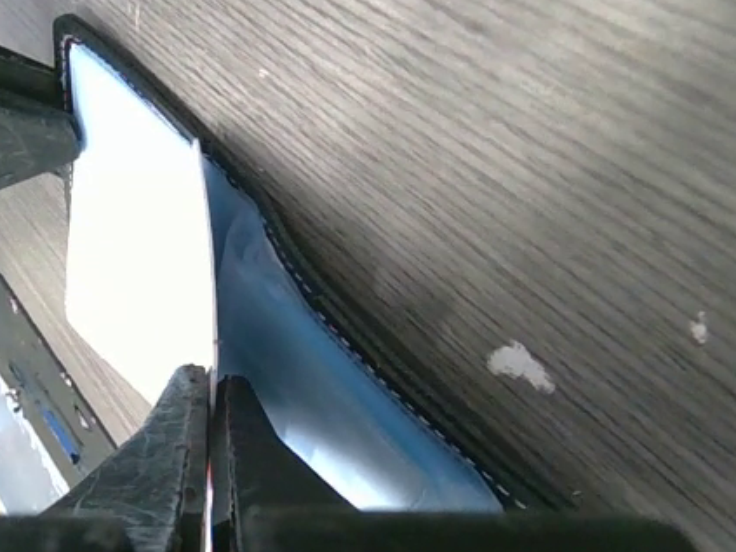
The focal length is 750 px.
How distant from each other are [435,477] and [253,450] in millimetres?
36

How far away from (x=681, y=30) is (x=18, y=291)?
0.32 meters

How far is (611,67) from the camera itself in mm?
85

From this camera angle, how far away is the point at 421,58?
103 mm

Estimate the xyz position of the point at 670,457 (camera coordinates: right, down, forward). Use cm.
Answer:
(3.6, 2.2, 9.8)

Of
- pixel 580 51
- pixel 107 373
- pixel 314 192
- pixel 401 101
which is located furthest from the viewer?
pixel 107 373

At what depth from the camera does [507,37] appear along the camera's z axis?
0.305ft

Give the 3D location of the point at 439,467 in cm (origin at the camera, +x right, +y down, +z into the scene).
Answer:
(1.1, 3.0, 12.2)

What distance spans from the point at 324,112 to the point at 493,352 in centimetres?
4.5

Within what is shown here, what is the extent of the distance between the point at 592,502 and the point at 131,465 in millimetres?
64

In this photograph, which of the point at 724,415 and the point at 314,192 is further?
the point at 314,192

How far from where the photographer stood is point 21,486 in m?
0.55

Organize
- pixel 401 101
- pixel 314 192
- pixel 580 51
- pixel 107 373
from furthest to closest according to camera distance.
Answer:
pixel 107 373
pixel 314 192
pixel 401 101
pixel 580 51

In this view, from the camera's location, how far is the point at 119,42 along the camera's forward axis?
0.17 metres

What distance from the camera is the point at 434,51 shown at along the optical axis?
0.333ft

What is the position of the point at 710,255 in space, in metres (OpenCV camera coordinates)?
(0.035, -0.002, 0.085)

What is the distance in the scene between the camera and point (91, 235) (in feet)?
0.65

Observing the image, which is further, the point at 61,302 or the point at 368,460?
the point at 61,302

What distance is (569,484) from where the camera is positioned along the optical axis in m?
0.11

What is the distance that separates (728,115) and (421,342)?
5.8 centimetres

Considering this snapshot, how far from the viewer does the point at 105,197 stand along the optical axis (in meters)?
0.19

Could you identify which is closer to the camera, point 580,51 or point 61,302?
point 580,51

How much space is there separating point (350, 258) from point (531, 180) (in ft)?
0.13
